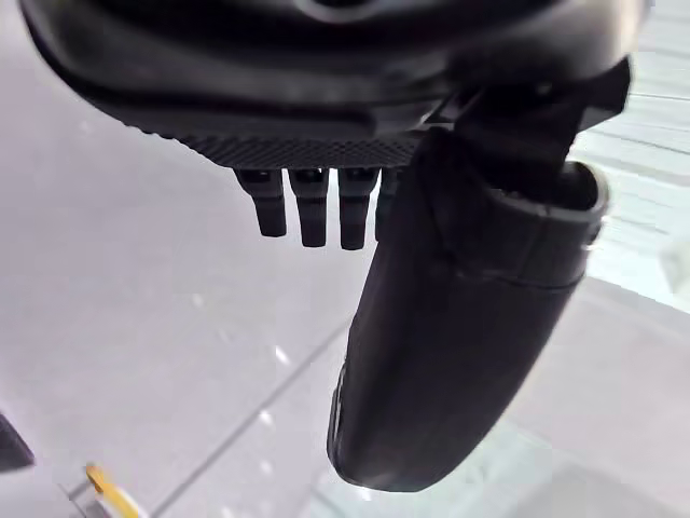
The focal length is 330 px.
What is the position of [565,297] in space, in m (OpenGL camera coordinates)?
(0.031, -0.003, -0.051)

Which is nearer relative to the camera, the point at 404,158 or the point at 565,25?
the point at 565,25

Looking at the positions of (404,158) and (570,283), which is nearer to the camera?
(570,283)

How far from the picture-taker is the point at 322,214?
174 millimetres

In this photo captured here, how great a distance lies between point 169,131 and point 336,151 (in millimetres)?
31

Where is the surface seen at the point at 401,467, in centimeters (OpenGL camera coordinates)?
(0.9, -4.1, -7.2)

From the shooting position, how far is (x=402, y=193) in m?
0.054

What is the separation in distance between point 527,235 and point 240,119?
0.045 metres

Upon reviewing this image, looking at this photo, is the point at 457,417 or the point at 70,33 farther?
the point at 457,417

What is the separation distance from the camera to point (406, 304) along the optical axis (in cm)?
5.4

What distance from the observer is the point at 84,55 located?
0.138ft

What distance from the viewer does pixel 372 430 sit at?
2.63 inches

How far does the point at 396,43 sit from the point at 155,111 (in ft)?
0.119

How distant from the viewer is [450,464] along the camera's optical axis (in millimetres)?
70

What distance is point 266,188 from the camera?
0.458ft

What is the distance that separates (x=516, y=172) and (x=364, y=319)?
3.5 centimetres

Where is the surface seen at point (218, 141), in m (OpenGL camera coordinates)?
(-0.027, 0.025, -0.063)

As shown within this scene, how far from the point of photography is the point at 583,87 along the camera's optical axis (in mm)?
46

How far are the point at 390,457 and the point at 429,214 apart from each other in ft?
0.169

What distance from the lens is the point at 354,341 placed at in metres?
0.067
